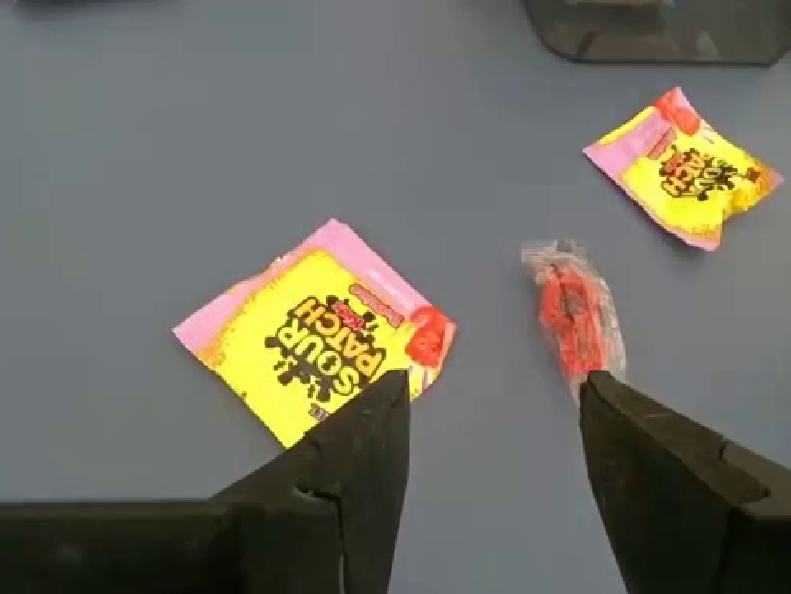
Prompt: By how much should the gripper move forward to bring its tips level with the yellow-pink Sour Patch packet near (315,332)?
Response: 3.3 inches

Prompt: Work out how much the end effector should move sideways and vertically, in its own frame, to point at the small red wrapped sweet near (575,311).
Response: Right: 1.6 inches, down: 1.0 inches

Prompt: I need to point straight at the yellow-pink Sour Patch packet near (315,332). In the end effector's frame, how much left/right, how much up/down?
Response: Left: 2.3 inches, down: 1.0 inches

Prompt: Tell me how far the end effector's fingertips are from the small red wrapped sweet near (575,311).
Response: 4.5 inches

